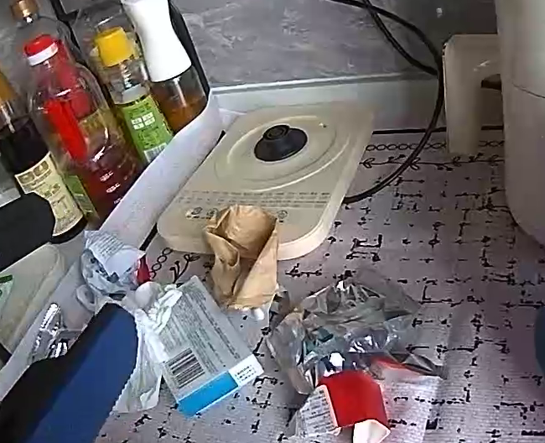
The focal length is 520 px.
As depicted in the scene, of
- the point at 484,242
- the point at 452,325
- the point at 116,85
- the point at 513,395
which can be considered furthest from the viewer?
the point at 116,85

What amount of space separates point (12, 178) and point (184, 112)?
0.704 ft

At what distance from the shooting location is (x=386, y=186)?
0.478 meters

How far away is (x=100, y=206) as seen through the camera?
1.776 feet

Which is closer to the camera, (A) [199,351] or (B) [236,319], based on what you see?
(A) [199,351]

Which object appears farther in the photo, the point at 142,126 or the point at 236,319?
the point at 142,126

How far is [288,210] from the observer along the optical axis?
1.464 ft

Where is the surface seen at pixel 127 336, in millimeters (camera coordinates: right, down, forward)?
(-34, 27, 116)

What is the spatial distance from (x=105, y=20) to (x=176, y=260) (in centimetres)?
29.9

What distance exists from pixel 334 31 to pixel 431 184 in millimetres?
200

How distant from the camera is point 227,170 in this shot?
52.9 centimetres

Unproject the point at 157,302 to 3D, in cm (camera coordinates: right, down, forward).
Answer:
(-8.9, 6.3, 38.8)

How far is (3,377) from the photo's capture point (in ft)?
1.251

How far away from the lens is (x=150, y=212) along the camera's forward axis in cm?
54.3

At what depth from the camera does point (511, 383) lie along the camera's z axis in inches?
11.27

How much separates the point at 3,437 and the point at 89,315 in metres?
0.407

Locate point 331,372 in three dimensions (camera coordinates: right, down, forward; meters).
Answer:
(0.035, 0.095, 0.310)

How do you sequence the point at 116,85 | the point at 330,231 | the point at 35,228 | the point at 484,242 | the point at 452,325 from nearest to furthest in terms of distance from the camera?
the point at 35,228 < the point at 452,325 < the point at 484,242 < the point at 330,231 < the point at 116,85

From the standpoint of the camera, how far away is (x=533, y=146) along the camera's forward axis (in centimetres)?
30.2

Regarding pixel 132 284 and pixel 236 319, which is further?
pixel 132 284

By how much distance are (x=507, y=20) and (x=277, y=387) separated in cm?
28.3

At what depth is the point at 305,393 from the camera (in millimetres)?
309

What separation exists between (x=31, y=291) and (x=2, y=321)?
0.046 metres
